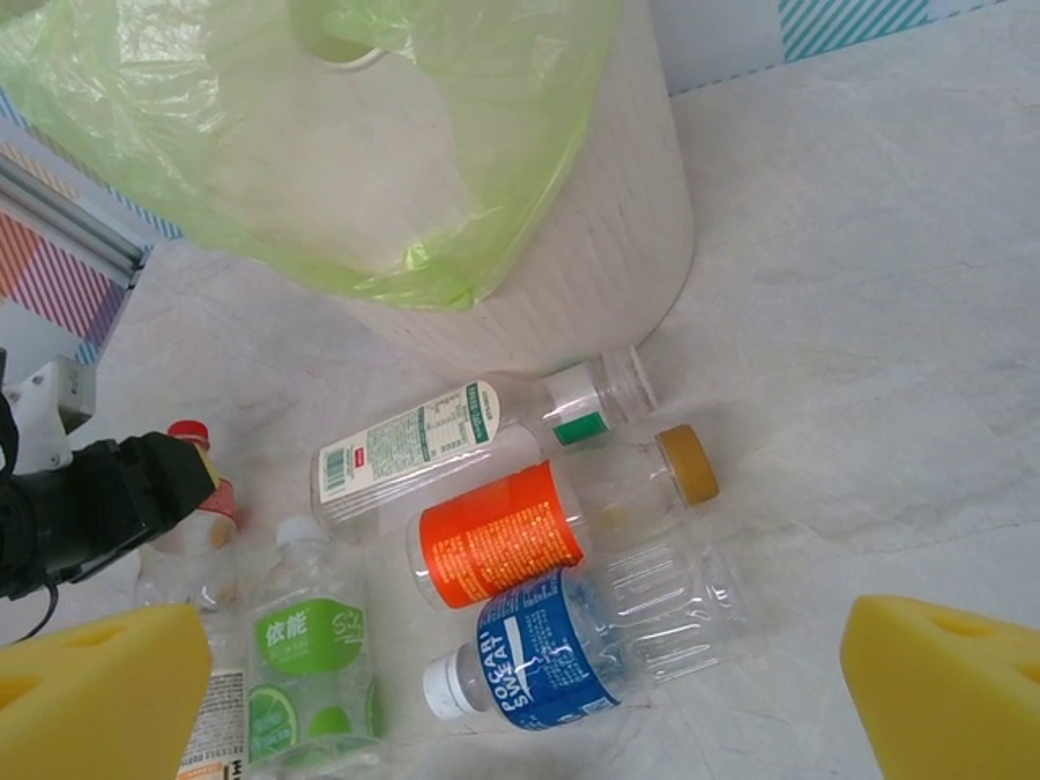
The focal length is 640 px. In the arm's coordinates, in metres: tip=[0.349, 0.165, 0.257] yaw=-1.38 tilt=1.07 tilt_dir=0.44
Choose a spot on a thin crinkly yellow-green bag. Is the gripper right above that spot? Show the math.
Thin crinkly yellow-green bag: pixel (374, 147)
Where the gripper would land: (751, 731)
Gap right in the picture ≈ -0.062 m
Gap up in the picture ≈ 0.170 m
Picture right, in the arm's axes = (cos(yaw), sin(yaw)) = (cos(-1.38), sin(-1.38)) = (0.190, -0.982)
Picture up, in the arm's axes = (-sin(yaw), cos(yaw)) = (0.982, 0.190)
Move = gap right · picture right + gap up · picture up = -0.062 · (0.190, -0.982) + 0.170 · (0.982, 0.190) = (0.155, 0.093) m
Goal = tip + move = (0.349, 0.165) + (0.155, 0.093) = (0.504, 0.258) m
Length of the move = √(0.155² + 0.093²) = 0.181 m
Lined up (within 0.02 m)? 0.181 ≥ 0.02, so no
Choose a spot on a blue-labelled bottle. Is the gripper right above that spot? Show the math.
Blue-labelled bottle: pixel (569, 642)
Where the gripper would land: (751, 731)
Gap right in the picture ≈ -0.061 m
Gap up in the picture ≈ 0.034 m
Picture right, in the arm's axes = (cos(yaw), sin(yaw)) = (cos(-1.38), sin(-1.38)) = (0.190, -0.982)
Picture up, in the arm's axes = (-sin(yaw), cos(yaw)) = (0.982, 0.190)
Move = gap right · picture right + gap up · picture up = -0.061 · (0.190, -0.982) + 0.034 · (0.982, 0.190) = (0.022, 0.066) m
Goal = tip + move = (0.349, 0.165) + (0.022, 0.066) = (0.371, 0.231) m
Length of the move = √(0.022² + 0.066²) = 0.070 m
Lined up (within 0.02 m)? 0.070 ≥ 0.02, so no
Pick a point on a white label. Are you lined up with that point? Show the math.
White label: pixel (457, 423)
Where the gripper would land: (751, 731)
Gap right in the picture ≈ -0.117 m
Gap up in the picture ≈ 0.152 m
Picture right, in the arm's axes = (cos(yaw), sin(yaw)) = (cos(-1.38), sin(-1.38)) = (0.190, -0.982)
Picture up, in the arm's axes = (-sin(yaw), cos(yaw)) = (0.982, 0.190)
Move = gap right · picture right + gap up · picture up = -0.117 · (0.190, -0.982) + 0.152 · (0.982, 0.190) = (0.127, 0.144) m
Goal = tip + move = (0.349, 0.165) + (0.127, 0.144) = (0.476, 0.309) m
Length of the move = √(0.127² + 0.144²) = 0.192 m
Lined up (within 0.02 m)? 0.192 ≥ 0.02, so no
